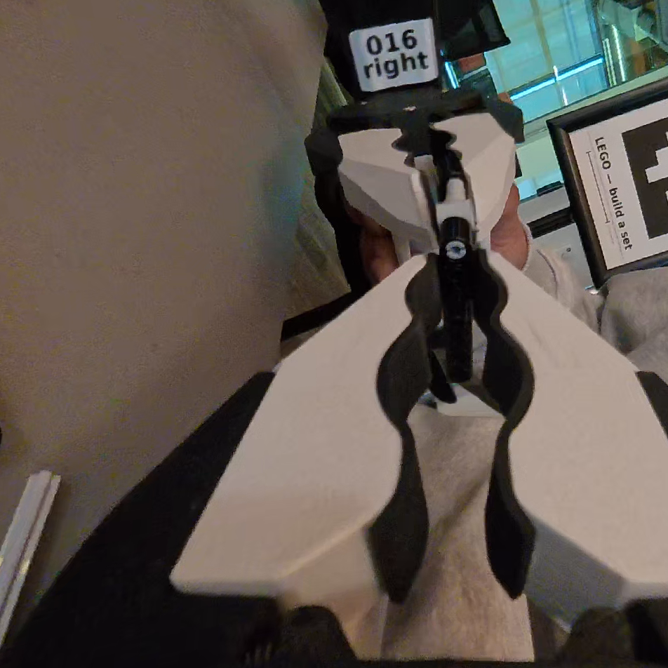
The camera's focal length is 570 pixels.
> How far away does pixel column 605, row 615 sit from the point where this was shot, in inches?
2.2 inches
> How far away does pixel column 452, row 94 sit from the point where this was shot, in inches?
10.0 inches
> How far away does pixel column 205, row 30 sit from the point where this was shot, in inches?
10.8 inches
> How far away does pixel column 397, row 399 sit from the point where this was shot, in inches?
3.8 inches
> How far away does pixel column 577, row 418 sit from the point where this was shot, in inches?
3.1 inches
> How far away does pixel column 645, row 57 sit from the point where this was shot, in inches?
172.9 inches
